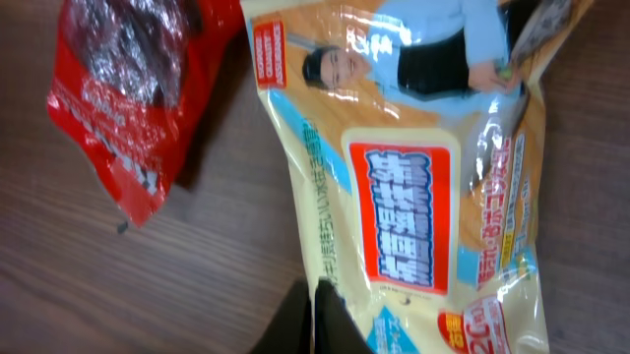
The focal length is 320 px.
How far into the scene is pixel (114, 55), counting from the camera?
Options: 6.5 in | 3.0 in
6.5 in
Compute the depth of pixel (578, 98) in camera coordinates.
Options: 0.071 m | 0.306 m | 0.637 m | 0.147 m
0.147 m
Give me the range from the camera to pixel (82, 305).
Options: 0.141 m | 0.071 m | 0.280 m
0.280 m
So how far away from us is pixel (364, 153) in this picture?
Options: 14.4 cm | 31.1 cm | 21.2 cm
14.4 cm
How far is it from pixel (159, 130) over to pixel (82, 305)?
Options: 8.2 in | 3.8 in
8.2 in
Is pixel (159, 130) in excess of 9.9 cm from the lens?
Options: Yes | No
Yes
